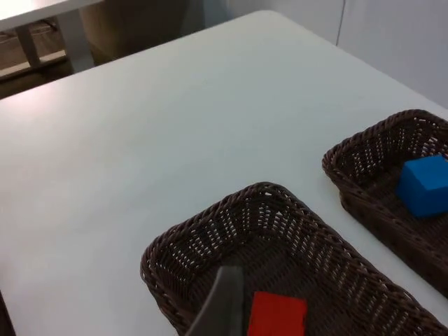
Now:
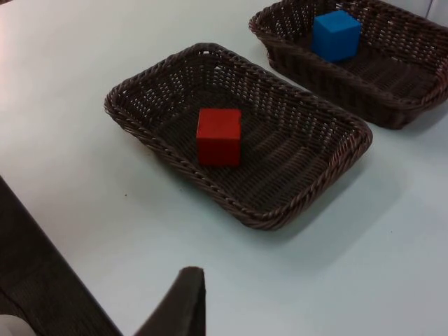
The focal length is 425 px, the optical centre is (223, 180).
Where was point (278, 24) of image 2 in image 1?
[357, 158]
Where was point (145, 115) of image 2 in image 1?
[187, 269]
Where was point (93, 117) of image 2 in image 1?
[128, 256]
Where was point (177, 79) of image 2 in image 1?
[230, 223]
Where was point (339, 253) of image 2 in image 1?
out of view
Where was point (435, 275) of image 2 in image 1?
out of view
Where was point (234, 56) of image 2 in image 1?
[302, 207]
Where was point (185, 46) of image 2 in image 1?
[243, 162]
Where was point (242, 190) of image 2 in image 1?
out of view
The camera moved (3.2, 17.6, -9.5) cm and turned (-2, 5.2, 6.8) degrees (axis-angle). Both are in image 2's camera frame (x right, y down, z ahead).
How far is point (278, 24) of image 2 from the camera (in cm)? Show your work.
Same point in image 1: (357, 158)
Lens distortion: small
Without the rotation = (357, 158) rotated by (2, -5.2, -6.8) degrees = (312, 131)
Parallax in y = 131 − 24 = 107 px
Pixels from centre = 131 − 180 = -49 px
Depth = (focal length × move down − pixels from centre × move ahead) ÷ parallax = (425 × 17.6 − (-49) × (-9.5)) ÷ 107 = (7480 − 465.5) ÷ 107 = 7014.5 ÷ 107 = 65.6 cm
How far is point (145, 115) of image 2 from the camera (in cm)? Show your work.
Same point in image 1: (187, 269)
Lens distortion: small
Without the rotation = (187, 269) rotated by (2, -5.2, -6.8) degrees = (158, 260)
Parallax in y = 260 − 115 = 145 px
Pixels from centre = 260 − 180 = 80 px
Depth = (focal length × move down − pixels from centre × move ahead) ÷ parallax = (425 × 17.6 − 80 × (-9.5)) ÷ 145 = (7480 − (-760)) ÷ 145 = 8240 ÷ 145 = 56.8 cm
